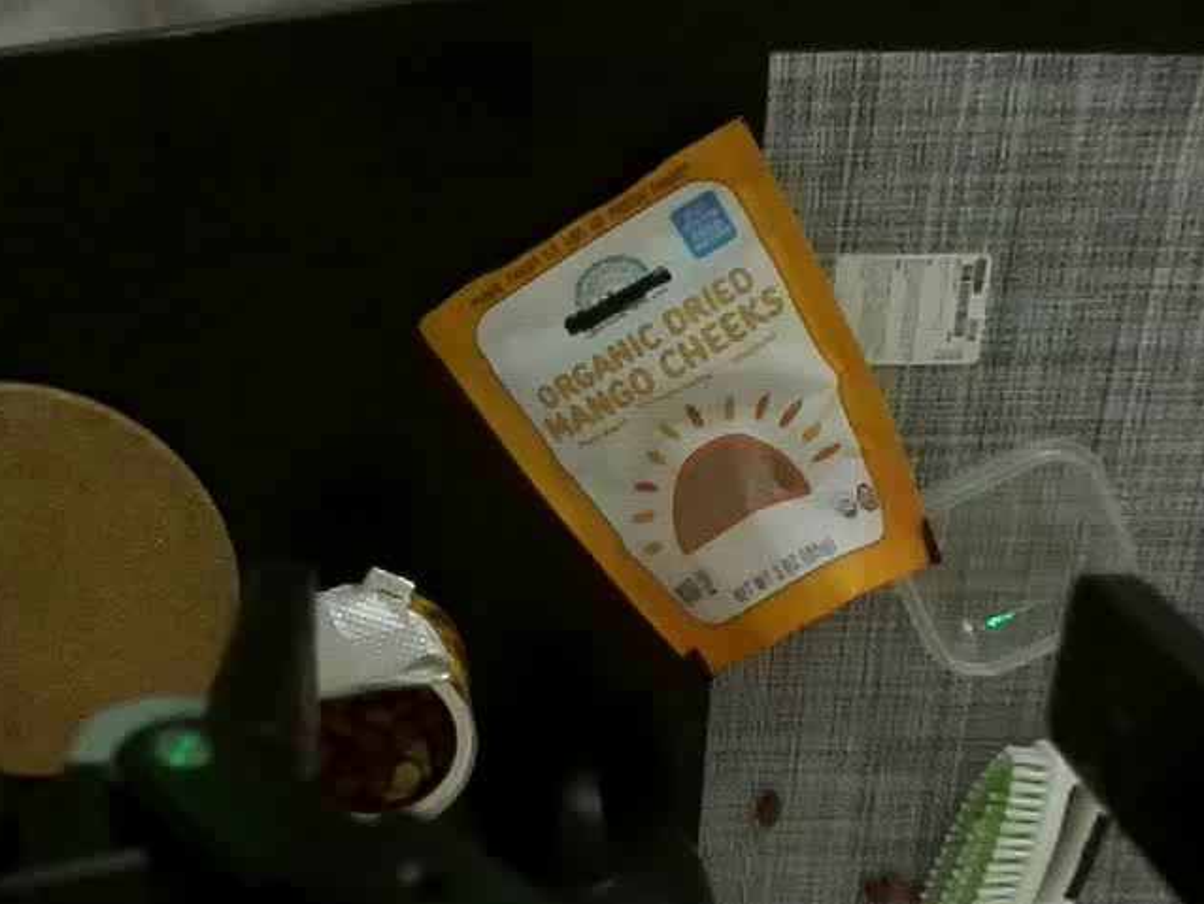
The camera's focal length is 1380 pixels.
Question: the orange mango bag, width
Tell me briefly.
Answer: 135 millimetres wide.

Question: To grasp the paper label, what opening width is needed? Answer in a sentence.
Answer: I'd estimate 57 millimetres.

Question: Determine the distance from the orange mango bag at pixel (695,391) to the brush at pixel (1018,833). Tell me briefly.
Answer: About 251 millimetres.

